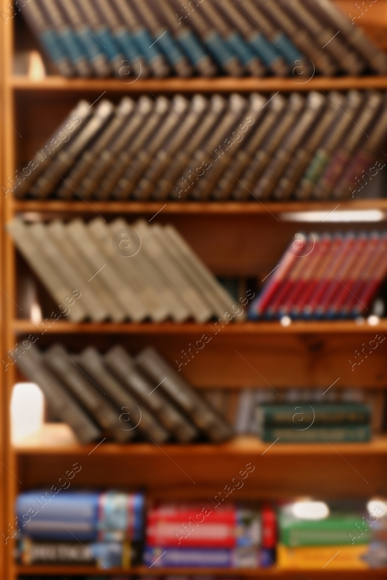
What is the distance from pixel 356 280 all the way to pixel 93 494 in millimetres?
1000

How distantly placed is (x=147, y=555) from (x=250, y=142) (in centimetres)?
122

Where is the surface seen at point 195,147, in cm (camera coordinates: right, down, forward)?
(1, -41, 168)

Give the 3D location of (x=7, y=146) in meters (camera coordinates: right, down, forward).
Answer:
(-0.54, -0.42, 1.74)

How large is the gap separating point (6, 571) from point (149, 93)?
58.3 inches

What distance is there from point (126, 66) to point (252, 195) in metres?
0.53

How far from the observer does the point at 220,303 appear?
165cm

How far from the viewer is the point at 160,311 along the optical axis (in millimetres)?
1650

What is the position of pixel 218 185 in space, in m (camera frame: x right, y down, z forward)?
(0.07, -0.30, 1.69)

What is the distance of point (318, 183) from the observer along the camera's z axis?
1661 mm

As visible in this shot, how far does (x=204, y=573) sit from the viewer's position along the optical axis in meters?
1.64

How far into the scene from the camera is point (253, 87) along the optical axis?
1.70 metres

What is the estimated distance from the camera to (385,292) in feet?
5.97

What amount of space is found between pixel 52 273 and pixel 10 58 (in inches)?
25.6

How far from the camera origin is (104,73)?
1721 millimetres

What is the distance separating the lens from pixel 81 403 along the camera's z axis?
1.65 meters

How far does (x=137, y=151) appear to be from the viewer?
5.54 ft

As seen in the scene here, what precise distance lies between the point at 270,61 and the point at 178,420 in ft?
3.50
